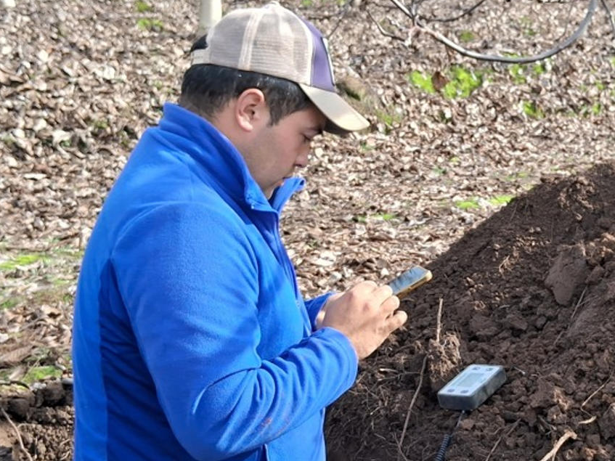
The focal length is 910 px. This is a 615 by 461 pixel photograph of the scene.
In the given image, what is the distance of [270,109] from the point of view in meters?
2.30

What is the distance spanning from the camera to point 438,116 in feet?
38.0

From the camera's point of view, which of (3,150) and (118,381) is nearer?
(118,381)

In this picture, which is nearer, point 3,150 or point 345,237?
point 345,237

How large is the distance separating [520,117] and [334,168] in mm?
3614

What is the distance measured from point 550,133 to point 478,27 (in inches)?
154

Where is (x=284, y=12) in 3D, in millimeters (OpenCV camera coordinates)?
(-47, -534, 2357)

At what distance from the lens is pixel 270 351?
2.27 metres

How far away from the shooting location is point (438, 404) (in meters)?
3.34

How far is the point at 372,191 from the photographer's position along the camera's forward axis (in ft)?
27.6

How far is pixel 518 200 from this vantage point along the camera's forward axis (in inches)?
164

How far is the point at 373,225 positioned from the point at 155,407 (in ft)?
14.8

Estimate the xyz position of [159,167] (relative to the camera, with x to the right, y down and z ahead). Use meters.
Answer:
(-0.33, -0.14, 2.20)

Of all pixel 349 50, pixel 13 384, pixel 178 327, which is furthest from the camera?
pixel 349 50

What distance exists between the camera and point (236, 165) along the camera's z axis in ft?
7.38

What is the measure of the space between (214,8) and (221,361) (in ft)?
32.7

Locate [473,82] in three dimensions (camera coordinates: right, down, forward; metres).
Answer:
(2.27, -2.01, 12.47)

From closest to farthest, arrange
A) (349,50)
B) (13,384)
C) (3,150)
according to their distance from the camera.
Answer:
(13,384)
(3,150)
(349,50)

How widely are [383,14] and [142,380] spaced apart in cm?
1427

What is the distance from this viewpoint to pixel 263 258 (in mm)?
2219

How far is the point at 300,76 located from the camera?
228 centimetres

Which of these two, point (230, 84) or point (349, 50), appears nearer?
point (230, 84)

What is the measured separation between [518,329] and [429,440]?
619 millimetres
